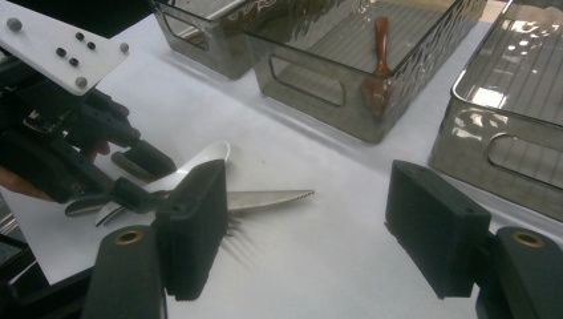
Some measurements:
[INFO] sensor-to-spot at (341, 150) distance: 26.5 centimetres.
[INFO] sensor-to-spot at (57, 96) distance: 18.3 centimetres.
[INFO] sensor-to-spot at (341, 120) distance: 26.5 centimetres.
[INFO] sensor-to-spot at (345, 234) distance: 21.8 centimetres.
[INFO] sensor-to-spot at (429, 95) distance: 29.0 centimetres.
